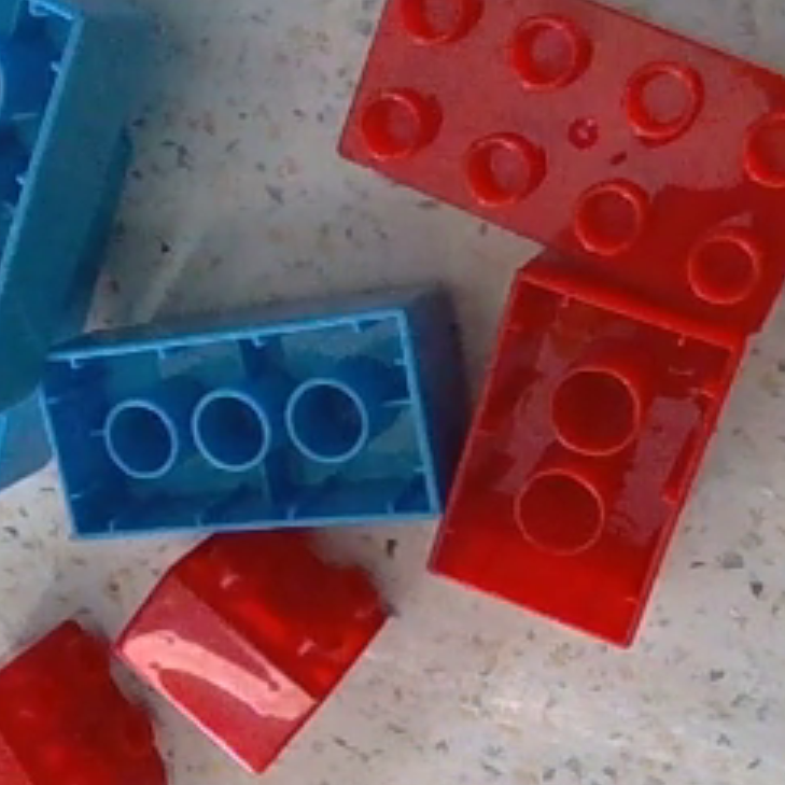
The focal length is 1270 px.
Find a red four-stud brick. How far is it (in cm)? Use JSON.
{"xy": [579, 453], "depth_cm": 17.7}
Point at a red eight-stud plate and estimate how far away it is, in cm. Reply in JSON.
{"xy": [602, 130], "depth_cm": 16.5}
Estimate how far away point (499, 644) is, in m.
0.214
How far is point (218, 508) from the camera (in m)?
0.198
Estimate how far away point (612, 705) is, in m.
0.210
